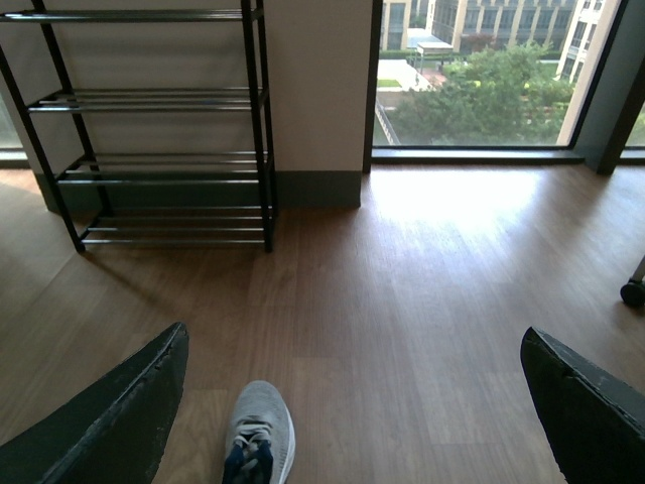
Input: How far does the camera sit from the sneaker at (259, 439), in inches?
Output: 22.0 inches.
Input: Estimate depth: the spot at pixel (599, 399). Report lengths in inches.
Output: 2.9 inches.
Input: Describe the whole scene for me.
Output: This is an indoor space with a brown floor, a black metal rack against a pale wall, and a single grey shoe in the foreground. A large window shows greenery and buildings outside. Two dark gripper fingers reach in from the lower corners.
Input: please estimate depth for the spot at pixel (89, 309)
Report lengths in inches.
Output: 33.0 inches.
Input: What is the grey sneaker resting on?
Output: The grey sneaker is on the brown wood-look floor.
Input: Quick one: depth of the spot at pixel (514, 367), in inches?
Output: 28.4 inches.
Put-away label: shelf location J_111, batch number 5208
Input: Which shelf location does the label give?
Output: The label gives shelf location J_111.
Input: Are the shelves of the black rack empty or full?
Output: The visible shelves of the rack are empty.
